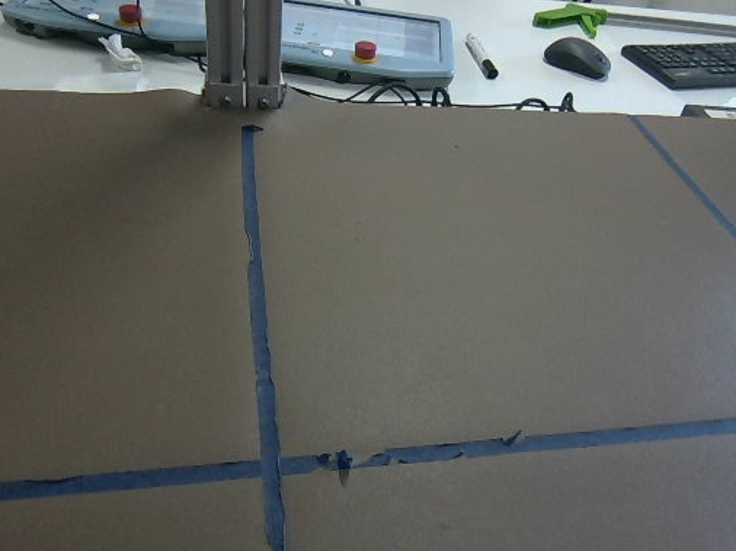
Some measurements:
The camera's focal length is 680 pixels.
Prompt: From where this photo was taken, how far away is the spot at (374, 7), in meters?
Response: 1.154 meters

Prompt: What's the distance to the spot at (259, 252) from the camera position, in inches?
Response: 18.5 inches

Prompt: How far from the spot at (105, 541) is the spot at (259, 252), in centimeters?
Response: 21.7 centimeters

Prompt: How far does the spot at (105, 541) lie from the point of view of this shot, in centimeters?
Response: 30.3 centimeters

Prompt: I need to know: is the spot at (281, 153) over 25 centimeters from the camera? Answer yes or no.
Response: yes

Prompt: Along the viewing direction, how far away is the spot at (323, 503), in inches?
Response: 12.9 inches

